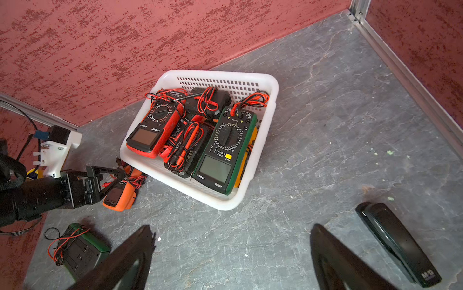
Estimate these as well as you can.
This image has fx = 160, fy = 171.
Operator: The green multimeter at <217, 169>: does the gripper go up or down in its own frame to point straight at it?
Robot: down
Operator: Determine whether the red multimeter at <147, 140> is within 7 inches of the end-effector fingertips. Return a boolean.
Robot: false
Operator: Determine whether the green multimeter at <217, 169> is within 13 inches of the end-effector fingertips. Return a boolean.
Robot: true
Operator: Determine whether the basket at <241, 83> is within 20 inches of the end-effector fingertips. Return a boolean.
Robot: true
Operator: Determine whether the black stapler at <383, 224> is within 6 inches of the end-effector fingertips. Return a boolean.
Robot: false
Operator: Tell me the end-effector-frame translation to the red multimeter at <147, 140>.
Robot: left: 7.6 inches, down: 3.1 inches, forward: 10.9 inches
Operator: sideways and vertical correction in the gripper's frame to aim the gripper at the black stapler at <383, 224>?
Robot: right: 8.8 inches, down: 4.6 inches
